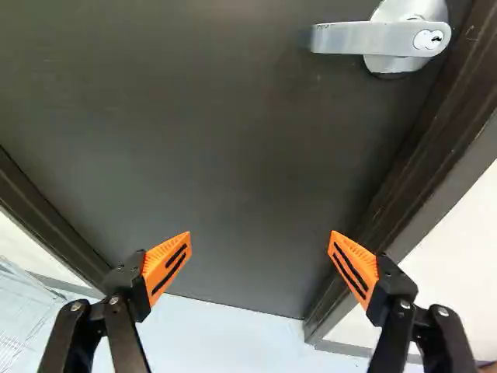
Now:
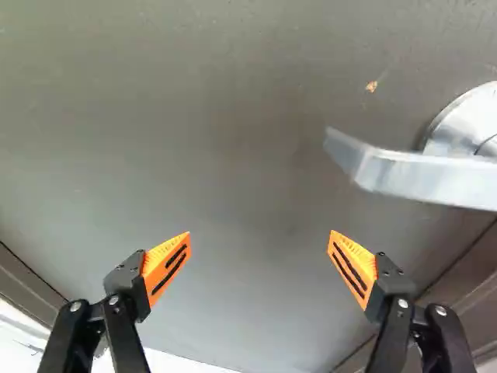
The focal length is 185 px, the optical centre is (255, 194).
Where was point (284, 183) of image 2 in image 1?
[272, 83]
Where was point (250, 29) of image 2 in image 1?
out of view
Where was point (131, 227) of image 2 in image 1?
[153, 142]
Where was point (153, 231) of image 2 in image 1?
[171, 143]
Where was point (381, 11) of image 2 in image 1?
out of view
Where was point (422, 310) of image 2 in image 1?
on the gripper
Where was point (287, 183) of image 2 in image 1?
[274, 83]
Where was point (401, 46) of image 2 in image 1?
out of view
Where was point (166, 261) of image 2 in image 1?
on the gripper
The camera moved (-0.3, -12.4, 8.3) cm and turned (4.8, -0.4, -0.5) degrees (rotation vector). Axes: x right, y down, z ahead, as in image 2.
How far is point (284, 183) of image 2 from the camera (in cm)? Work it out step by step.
Match in image 1: (272, 83)
Lens distortion: small
Corrected for the turn = (272, 83) rotated by (-4.8, 0.4, 0.5) degrees = (273, 103)
Parallax in y = 103 - 183 = -80 px
Pixels from centre = 103 - 194 = -91 px
Depth = (focal length · move down - pixels from centre · move ahead) / parallax = (185 · (-12.4) - (-91) · 8.3) / (-80) = (-2294 - (-755.3)) / (-80) = -1538.7 / (-80) = 19.2 cm
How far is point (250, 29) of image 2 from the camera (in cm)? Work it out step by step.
Match in image 1: out of view, so can't triangulate
Depth by eye ≈ 12.6 cm
